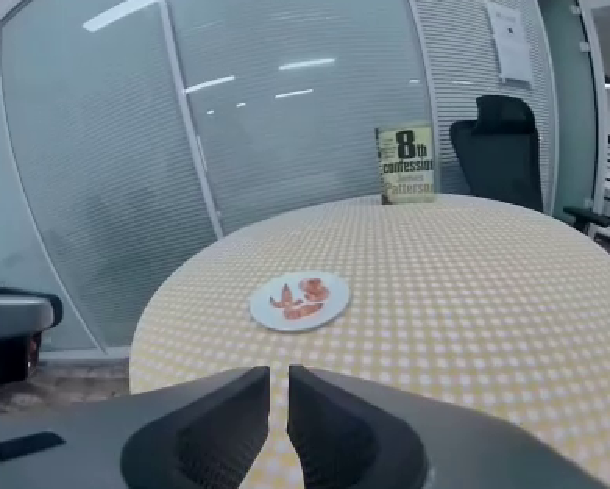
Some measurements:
Given the plate @ (300,299) and the small standing sign @ (406,167), the farther one from the lens is the small standing sign.
The real-world distance between the plate @ (300,299) and the spot at pixel (145,58) is approximately 117.4 centimeters.
The direct distance between the spot at pixel (378,96) and the small standing sign @ (406,167) works out to 46.4 centimeters.
The straight-line distance between the spot at pixel (442,205) and the spot at pixel (337,128) is 55.0 centimeters.
The spot at pixel (145,58) appears at a camera distance of 72.8 centimeters.
From the camera, the spot at pixel (242,77) is more distant than the spot at pixel (442,205) by 16.5 centimeters.
